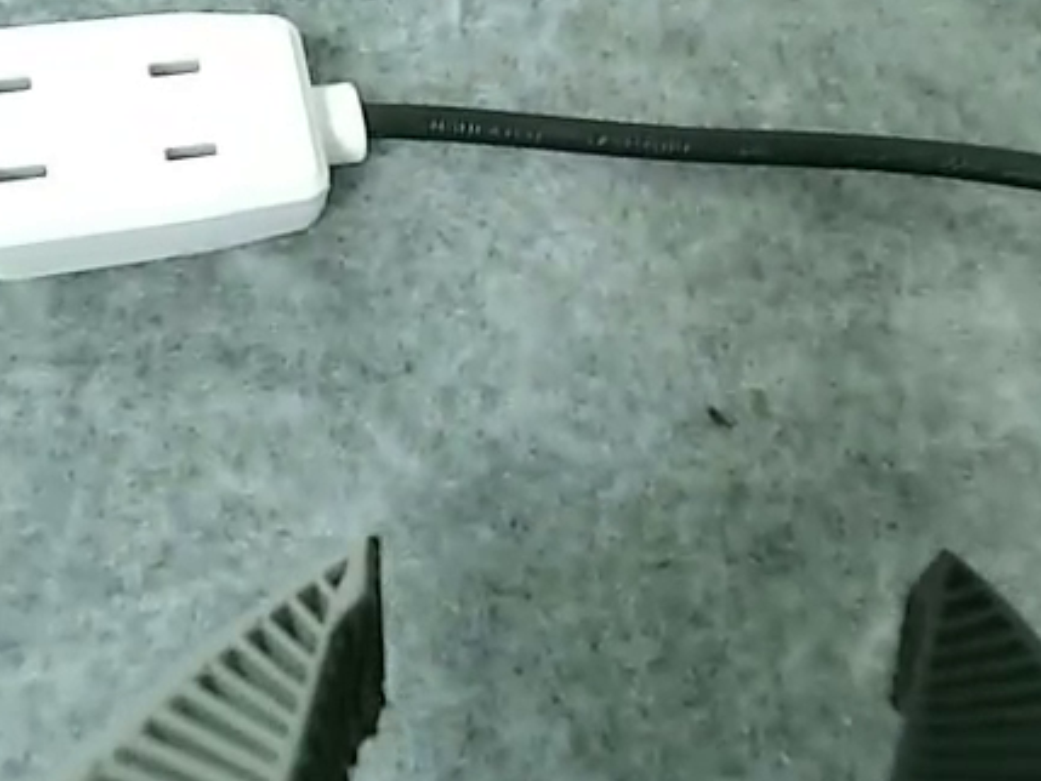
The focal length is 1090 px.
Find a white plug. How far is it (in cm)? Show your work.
Pixel: (117, 139)
Edge pixels: (135, 17), (164, 256)
Size in pixels = sqrt((164 - 135)^2 + (256 - 17)^2) = 241 px
Real size ≈ 3.1 cm
Distance from the camera = focal length * real size / size in pixels = 1090 * 3.1 / 241 = 14.0 cm
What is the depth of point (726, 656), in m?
0.16
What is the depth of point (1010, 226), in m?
0.17
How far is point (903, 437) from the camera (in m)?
0.17
